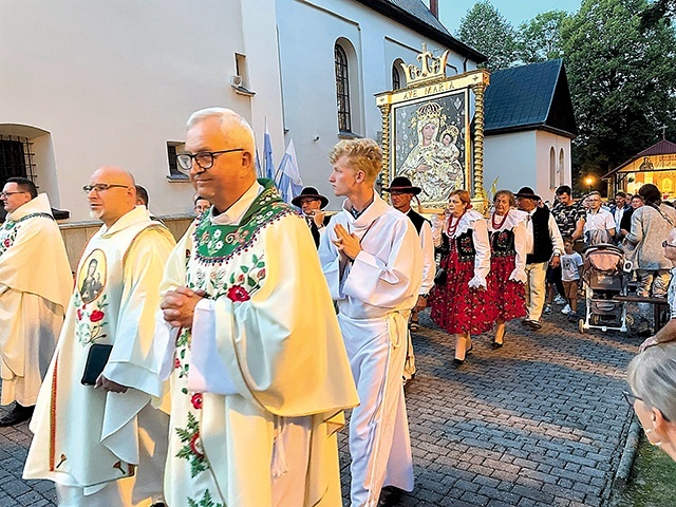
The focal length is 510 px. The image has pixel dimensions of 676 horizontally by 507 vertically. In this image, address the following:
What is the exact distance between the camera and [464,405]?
194 inches

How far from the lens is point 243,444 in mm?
1844

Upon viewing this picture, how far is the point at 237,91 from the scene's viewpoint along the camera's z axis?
1176cm

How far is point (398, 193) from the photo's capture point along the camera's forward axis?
574cm

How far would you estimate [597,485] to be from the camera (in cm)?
344

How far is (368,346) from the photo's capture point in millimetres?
3027

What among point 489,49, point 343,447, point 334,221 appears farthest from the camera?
point 489,49

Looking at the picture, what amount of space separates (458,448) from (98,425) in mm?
2624

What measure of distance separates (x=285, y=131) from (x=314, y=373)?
1394 cm

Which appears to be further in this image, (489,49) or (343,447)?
(489,49)

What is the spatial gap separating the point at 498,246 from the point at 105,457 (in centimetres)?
563

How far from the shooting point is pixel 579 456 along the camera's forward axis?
12.6 ft

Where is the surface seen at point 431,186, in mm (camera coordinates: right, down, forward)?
(2415, -1732, 13258)

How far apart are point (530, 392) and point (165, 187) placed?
7.91 metres

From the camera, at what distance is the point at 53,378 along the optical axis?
2920 millimetres

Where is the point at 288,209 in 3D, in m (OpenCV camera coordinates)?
(-0.20, -0.18, 2.10)

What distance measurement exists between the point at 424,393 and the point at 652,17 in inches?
397

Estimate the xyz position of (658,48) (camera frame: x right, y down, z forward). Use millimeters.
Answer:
(20006, -12821, 32031)

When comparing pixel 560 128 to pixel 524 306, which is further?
pixel 560 128

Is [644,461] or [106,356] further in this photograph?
[644,461]

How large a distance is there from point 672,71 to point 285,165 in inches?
1231

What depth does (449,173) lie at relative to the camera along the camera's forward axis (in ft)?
42.8

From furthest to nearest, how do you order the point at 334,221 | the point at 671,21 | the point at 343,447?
the point at 671,21, the point at 343,447, the point at 334,221
